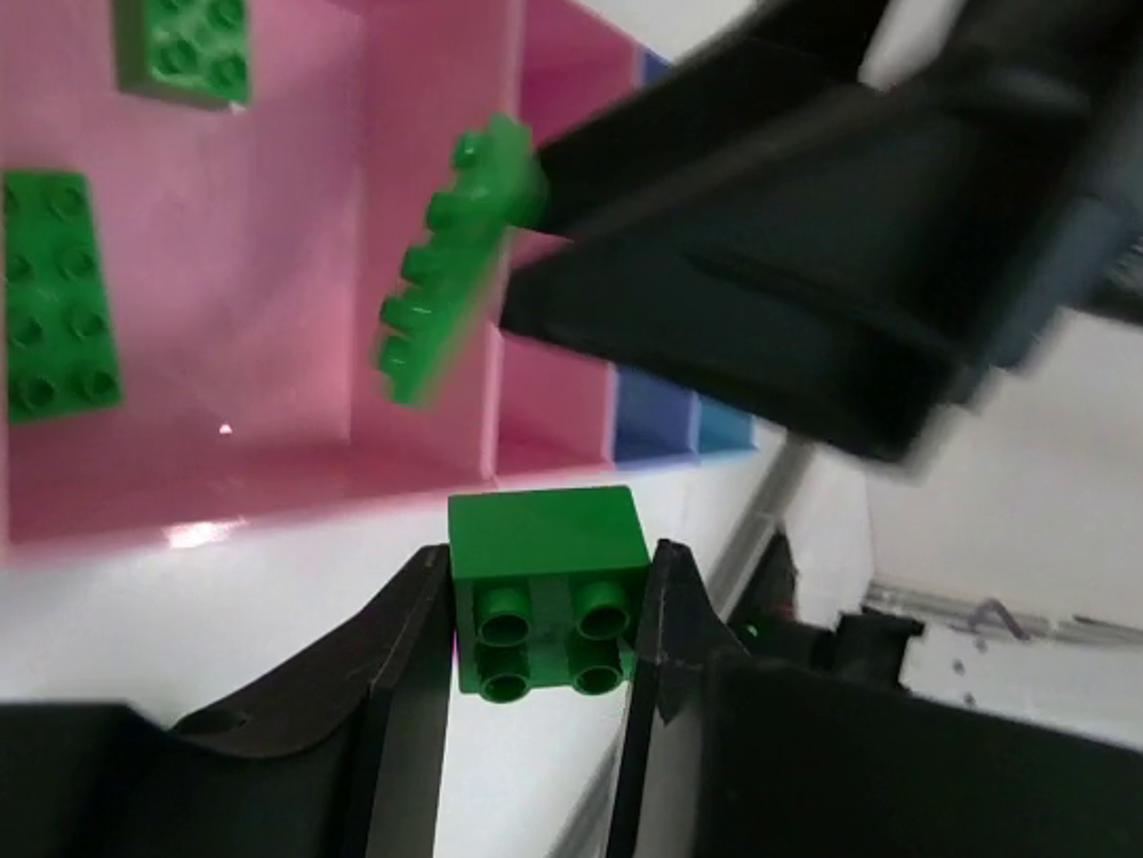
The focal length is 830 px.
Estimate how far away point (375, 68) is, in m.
0.293
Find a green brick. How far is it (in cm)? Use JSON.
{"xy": [548, 565], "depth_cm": 12.6}
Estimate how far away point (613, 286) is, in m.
0.143
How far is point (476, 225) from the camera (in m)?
0.167
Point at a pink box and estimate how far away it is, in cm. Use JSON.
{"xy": [258, 227], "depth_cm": 27.3}
